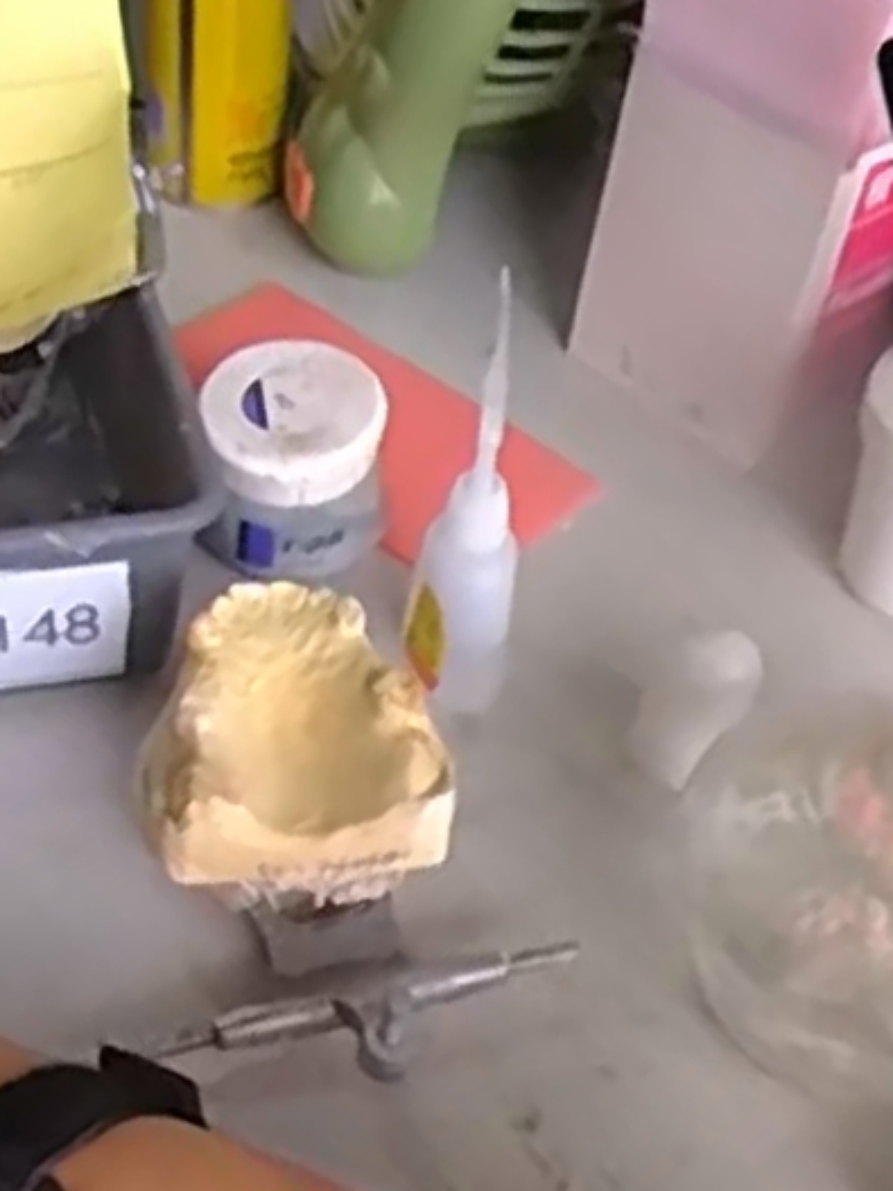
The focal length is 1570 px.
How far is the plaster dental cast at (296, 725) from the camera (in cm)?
37.1
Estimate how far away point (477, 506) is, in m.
0.381
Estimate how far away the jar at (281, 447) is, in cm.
43.9
